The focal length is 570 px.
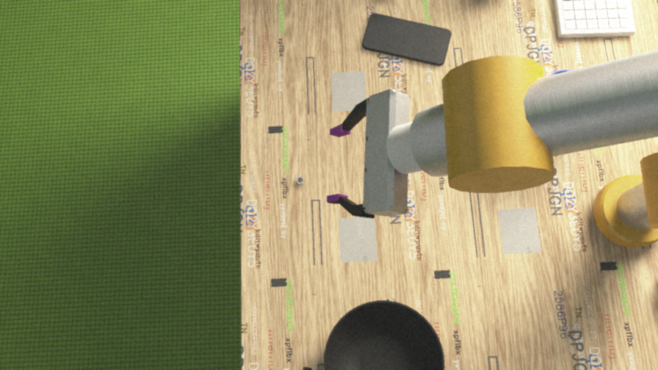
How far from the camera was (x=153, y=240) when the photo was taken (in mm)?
1930

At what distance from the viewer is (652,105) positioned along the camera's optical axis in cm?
42.2

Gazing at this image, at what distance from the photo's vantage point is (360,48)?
1.036 m

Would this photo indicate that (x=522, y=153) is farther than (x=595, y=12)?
No

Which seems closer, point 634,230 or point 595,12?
point 634,230

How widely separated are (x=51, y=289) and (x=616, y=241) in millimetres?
1717

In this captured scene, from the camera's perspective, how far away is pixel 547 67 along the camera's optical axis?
1.010 m

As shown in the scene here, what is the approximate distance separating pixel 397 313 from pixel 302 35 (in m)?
0.522

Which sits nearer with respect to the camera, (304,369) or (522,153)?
(522,153)

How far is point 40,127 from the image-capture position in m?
2.055

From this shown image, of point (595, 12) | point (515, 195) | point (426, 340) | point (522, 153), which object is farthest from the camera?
point (595, 12)

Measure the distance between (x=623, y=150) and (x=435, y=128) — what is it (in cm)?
61.1

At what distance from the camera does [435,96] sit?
3.301 feet

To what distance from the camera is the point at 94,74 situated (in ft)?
6.884

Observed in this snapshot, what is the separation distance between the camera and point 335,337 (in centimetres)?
87.6

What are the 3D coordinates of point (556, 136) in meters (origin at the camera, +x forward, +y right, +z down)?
(0.453, 0.180, -0.038)

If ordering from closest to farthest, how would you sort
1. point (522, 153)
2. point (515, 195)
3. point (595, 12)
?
1. point (522, 153)
2. point (515, 195)
3. point (595, 12)

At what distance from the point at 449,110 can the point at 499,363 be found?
1.801 feet

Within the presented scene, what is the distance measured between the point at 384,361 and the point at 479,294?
0.185m

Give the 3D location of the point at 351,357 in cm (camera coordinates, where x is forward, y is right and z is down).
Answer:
(89.6, 3.5, 26.9)

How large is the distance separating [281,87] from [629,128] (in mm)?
679

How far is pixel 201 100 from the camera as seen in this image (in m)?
2.052

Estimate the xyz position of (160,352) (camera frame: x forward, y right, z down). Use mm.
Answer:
(1836, -540, 536)
